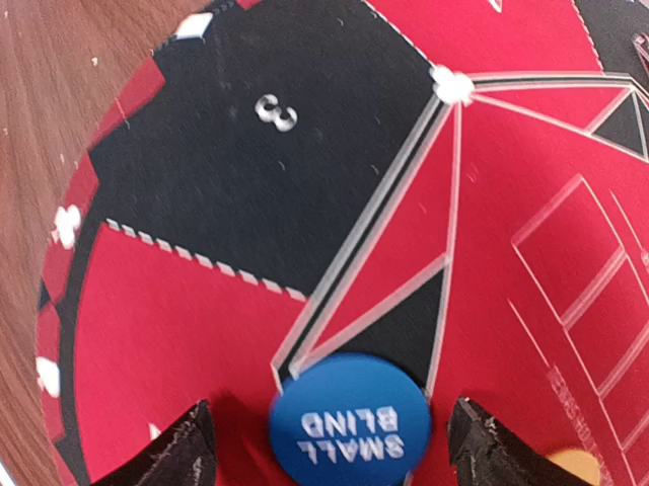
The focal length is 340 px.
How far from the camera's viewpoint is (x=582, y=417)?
9.3cm

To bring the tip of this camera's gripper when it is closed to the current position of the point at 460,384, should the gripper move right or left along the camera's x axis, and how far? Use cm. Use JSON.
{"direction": "right", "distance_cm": 3.9}

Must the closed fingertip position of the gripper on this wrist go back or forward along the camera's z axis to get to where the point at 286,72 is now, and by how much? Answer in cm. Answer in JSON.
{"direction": "forward", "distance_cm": 1.9}

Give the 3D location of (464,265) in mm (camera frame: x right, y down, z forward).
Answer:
(42, 8, 102)

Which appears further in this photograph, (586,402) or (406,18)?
(406,18)

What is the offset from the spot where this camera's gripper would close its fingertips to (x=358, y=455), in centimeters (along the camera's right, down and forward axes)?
(0.7, 1.0, -0.2)

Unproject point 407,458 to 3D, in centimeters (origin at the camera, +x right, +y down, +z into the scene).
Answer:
(2.4, 6.7, 8.9)

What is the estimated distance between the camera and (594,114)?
0.364 ft

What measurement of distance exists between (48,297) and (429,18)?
0.609ft

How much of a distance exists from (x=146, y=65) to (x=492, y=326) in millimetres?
160

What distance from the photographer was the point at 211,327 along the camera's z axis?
0.323ft

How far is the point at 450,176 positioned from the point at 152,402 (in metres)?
0.123

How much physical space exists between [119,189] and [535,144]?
0.496 ft

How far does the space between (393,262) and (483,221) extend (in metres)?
0.033

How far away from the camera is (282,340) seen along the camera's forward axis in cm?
9.8

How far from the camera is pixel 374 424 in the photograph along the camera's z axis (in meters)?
0.091

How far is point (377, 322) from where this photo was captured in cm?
9.9

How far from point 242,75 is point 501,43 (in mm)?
105

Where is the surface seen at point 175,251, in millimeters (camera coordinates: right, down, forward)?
(-49, 4, 102)

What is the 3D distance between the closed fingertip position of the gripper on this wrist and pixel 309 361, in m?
0.021

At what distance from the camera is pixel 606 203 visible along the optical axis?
0.105m

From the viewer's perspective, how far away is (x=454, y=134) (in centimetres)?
10.8

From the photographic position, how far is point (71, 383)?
0.310ft
